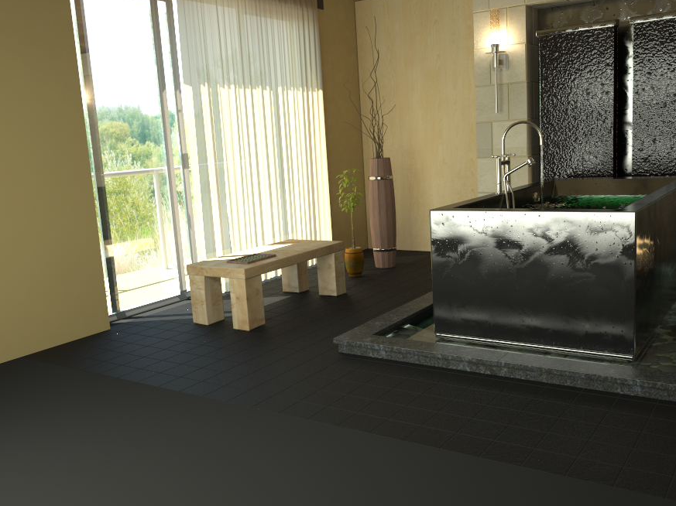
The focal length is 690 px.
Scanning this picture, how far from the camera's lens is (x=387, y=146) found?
273 inches

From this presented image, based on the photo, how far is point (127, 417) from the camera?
3064mm

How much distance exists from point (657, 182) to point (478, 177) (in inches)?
63.3

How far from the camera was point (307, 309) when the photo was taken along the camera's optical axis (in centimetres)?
480

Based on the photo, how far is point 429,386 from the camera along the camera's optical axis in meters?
3.20

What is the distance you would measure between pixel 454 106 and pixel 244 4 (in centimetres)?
216

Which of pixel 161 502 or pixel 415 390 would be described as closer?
pixel 161 502

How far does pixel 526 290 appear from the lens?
3526 millimetres

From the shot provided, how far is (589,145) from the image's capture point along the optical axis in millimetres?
5534

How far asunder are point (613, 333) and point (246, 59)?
11.9 ft

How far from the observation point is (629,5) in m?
5.46

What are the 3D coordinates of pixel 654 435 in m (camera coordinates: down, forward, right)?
(0.68, 2.55, 1.19)

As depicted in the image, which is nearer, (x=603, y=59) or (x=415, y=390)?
(x=415, y=390)

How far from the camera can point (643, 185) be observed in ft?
16.1

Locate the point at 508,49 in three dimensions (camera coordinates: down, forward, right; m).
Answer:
(-1.71, 5.76, 1.43)

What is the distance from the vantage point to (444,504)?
7.13ft

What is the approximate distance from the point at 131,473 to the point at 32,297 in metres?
2.02

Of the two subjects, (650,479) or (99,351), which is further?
(99,351)

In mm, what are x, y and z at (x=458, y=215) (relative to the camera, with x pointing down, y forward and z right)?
(-201, 3669, 643)

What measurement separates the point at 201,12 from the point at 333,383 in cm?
317

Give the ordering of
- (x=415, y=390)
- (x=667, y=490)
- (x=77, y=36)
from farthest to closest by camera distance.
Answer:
(x=77, y=36) > (x=415, y=390) > (x=667, y=490)

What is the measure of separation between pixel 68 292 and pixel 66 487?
2114 mm

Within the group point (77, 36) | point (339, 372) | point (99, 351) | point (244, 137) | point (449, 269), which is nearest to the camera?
point (339, 372)
